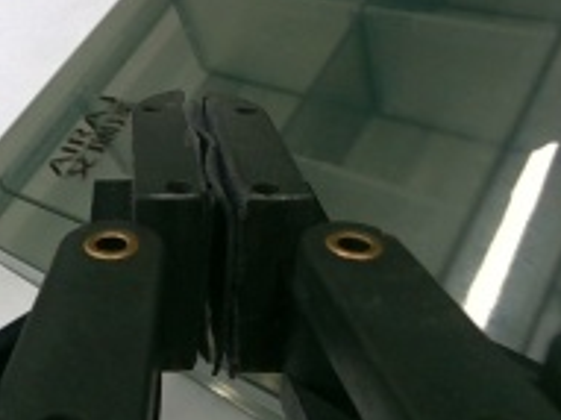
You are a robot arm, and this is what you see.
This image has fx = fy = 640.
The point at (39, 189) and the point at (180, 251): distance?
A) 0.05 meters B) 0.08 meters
B

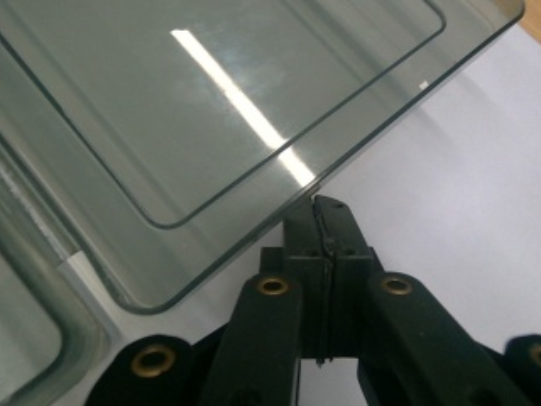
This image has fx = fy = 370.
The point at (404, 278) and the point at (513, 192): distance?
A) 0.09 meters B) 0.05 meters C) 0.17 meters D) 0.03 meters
A

